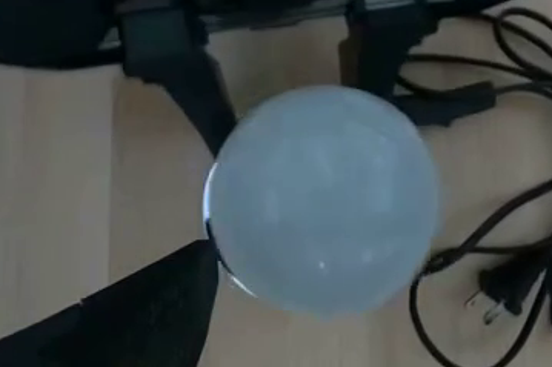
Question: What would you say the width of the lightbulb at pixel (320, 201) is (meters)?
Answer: It measures about 0.06 m.

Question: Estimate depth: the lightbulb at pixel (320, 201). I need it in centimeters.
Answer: 12 cm, roughly.

